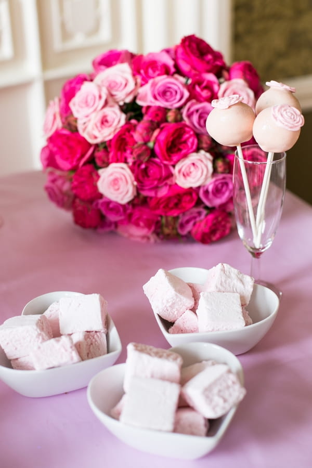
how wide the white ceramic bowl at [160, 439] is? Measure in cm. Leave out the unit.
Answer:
12.4
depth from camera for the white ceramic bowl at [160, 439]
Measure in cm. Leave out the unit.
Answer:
70.5
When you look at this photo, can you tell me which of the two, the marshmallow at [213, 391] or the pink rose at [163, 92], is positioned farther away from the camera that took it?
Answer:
pink rose
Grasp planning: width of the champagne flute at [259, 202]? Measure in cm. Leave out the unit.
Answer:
5.3
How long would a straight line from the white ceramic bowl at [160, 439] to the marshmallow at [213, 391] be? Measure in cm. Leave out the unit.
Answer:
6.0
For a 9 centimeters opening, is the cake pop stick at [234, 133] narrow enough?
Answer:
yep
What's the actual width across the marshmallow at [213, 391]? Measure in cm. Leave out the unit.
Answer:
4.3
